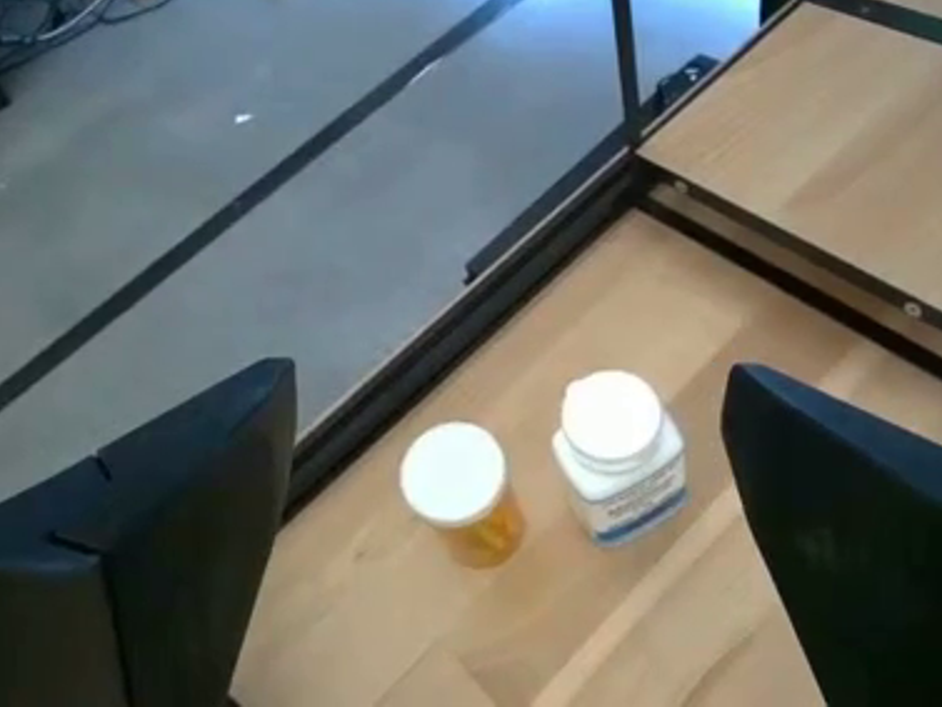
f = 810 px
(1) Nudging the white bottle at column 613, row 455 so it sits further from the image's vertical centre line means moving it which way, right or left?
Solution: right
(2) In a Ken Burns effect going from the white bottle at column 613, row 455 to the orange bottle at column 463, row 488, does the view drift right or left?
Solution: left
